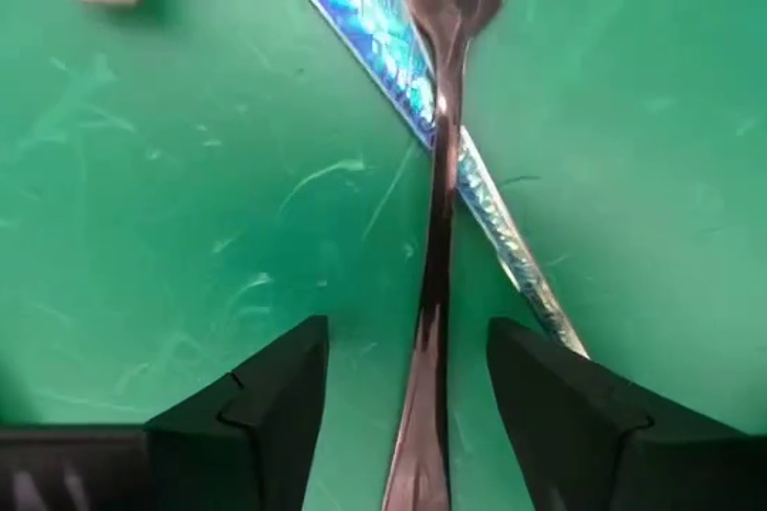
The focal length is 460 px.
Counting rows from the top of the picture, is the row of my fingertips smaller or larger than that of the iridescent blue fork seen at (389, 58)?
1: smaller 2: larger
2
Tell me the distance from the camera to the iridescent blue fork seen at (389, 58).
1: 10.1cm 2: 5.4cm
1
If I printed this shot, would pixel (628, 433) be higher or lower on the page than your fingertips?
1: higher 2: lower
2
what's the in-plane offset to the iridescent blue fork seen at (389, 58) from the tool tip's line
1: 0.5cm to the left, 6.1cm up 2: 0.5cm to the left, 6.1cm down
1
